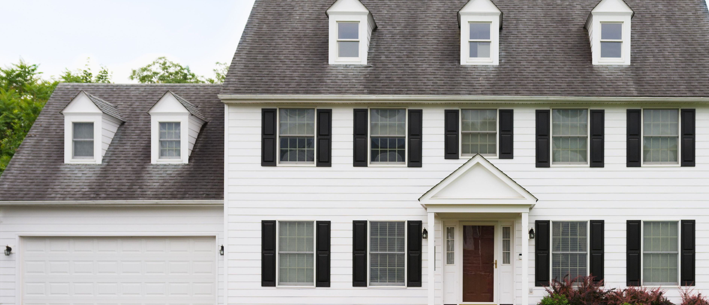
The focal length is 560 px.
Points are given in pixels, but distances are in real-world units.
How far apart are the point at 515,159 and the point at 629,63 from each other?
380 cm

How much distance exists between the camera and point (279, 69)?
13733 mm

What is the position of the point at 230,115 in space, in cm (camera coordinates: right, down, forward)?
(-294, -86, 1331)

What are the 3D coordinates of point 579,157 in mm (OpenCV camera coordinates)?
(5267, 107, 12967)

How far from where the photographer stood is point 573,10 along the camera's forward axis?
14.9m

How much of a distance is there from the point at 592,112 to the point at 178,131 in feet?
33.5

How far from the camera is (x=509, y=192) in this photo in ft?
40.6

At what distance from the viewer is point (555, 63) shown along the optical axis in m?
13.7

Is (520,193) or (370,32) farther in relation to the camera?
(370,32)

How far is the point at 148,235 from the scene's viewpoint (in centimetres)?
1368

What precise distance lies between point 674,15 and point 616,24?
6.73ft

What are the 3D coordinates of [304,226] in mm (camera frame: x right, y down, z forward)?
(-1177, 1733, 13126)

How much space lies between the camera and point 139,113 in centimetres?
1554

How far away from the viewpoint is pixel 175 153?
14410mm

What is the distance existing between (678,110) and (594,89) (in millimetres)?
1995

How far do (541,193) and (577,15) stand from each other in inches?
204

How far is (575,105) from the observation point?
13.0 m

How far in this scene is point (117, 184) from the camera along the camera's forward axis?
13839mm

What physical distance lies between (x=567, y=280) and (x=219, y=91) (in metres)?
9.93
